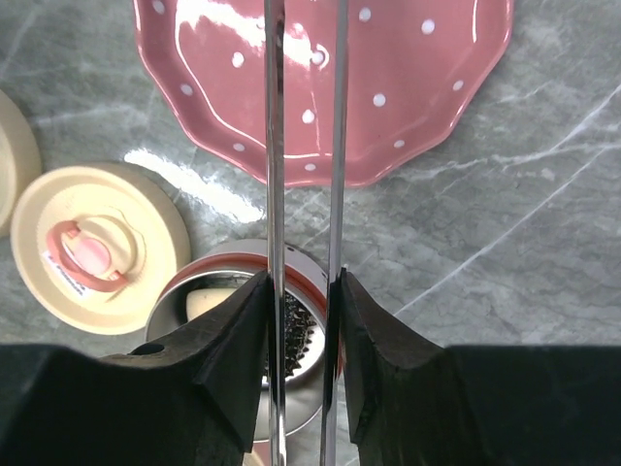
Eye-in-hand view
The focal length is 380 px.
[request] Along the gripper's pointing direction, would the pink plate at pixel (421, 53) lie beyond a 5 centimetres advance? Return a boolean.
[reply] true
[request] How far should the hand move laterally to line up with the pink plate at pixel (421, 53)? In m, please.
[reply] right 0.060 metres
